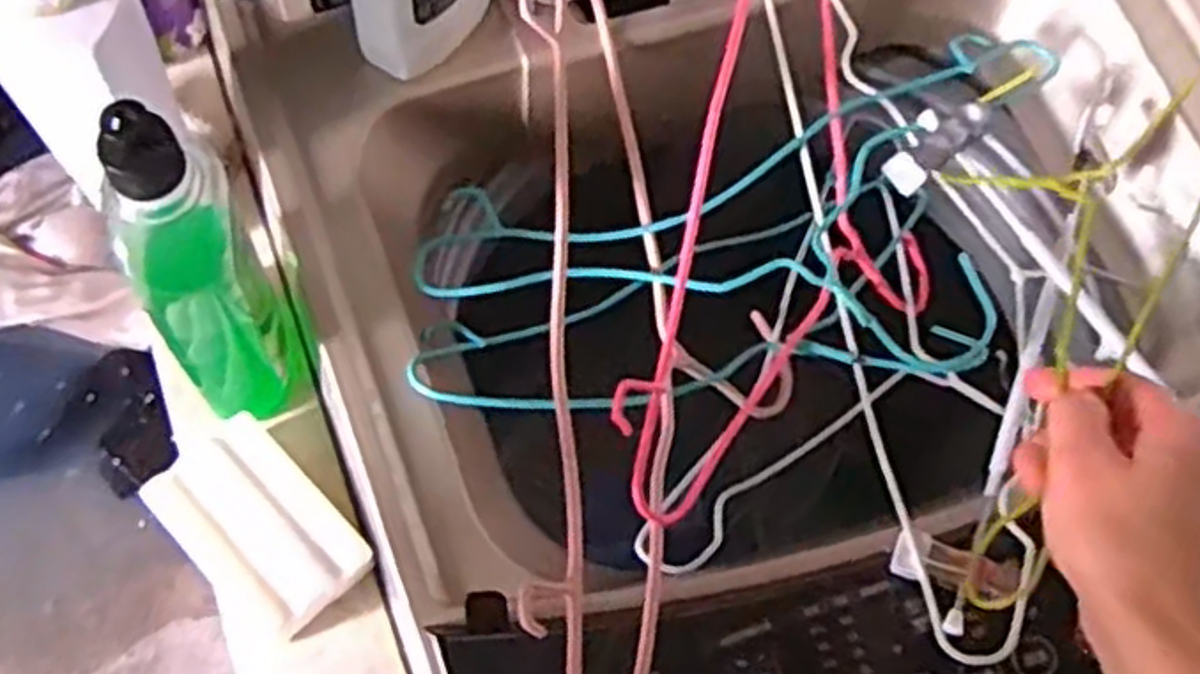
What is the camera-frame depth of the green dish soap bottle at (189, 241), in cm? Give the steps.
Opposite edges: (118, 99), (268, 419)
Actual span parallel to the image plane ≈ 15.8 cm
Span in pixels = √((268 - 118)² + (419 - 99)²) = 353 px
Focal length ≈ 1060 px
Distance = focal length × actual span / span in pixels = 1060 × 15.8 / 353 = 47.4 cm
